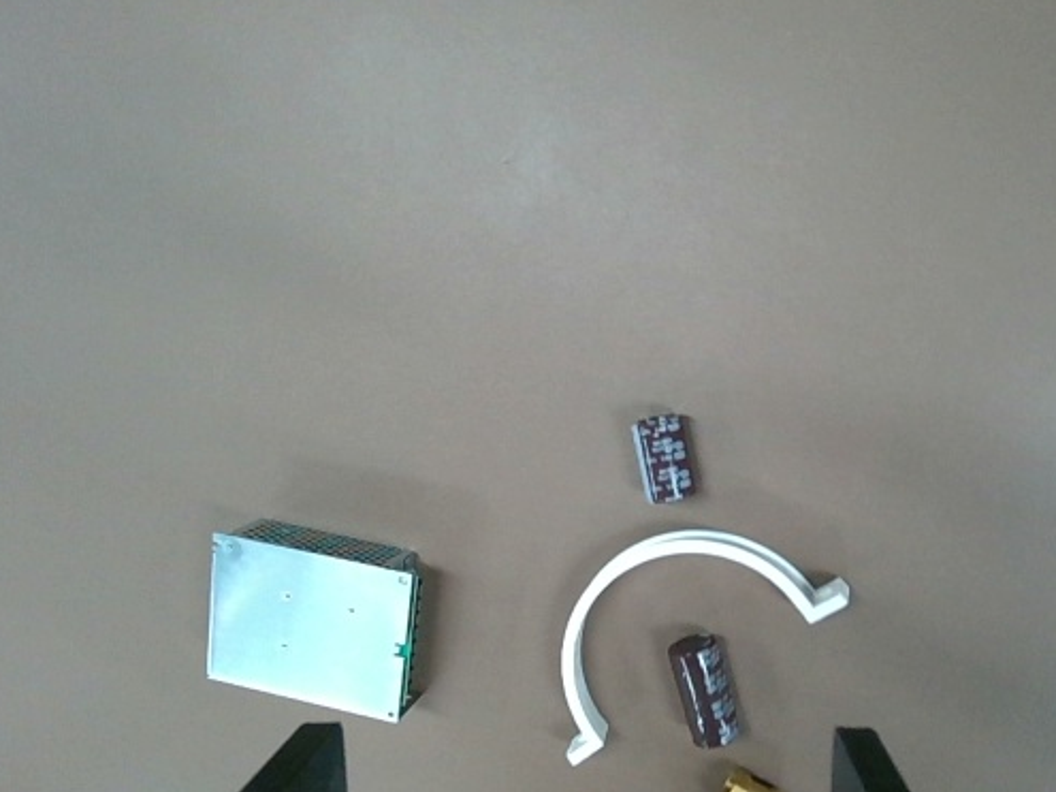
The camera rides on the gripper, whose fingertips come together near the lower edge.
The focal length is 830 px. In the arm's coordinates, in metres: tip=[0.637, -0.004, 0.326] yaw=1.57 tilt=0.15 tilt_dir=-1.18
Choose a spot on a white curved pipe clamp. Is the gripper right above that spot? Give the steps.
White curved pipe clamp: at (820, 600)
Where the gripper would land: (699, 483)
Error right in the image ≈ 0.069 m
Error up in the image ≈ -0.066 m
Image right, in the arm's axes = (cos(yaw), sin(yaw)) = (cos(1.57), sin(1.57)) = (0.001, 1.000)
Image up, in the arm's axes = (-sin(yaw), cos(yaw)) = (-1.000, 0.001)
Move = error right × image right + error up × image up = 0.069 × (0.001, 1.000) + (-0.066) × (-1.000, 0.001) = (0.066, 0.069) m
New position = tip + move = (0.637, -0.004) + (0.066, 0.069) = (0.703, 0.065) m
Distance to move = √(0.066² + 0.069²) = 0.095 m
Lined up (within 0.02 m)? 0.095 ≥ 0.02, so no
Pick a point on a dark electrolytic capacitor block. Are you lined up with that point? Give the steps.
Dark electrolytic capacitor block: at (698, 658)
Where the gripper would land: (699, 483)
Error right in the image ≈ -0.001 m
Error up in the image ≈ -0.100 m
Image right, in the arm's axes = (cos(yaw), sin(yaw)) = (cos(1.57), sin(1.57)) = (0.001, 1.000)
Image up, in the arm's axes = (-sin(yaw), cos(yaw)) = (-1.000, 0.001)
Move = error right × image right + error up × image up = -0.001 × (0.001, 1.000) + (-0.100) × (-1.000, 0.001) = (0.100, -0.001) m
New position = tip + move = (0.637, -0.004) + (0.100, -0.001) = (0.737, -0.005) m
Distance to move = √(0.100² + (-0.001)²) = 0.100 m
Lined up (within 0.02 m)? 0.100 ≥ 0.02, so no
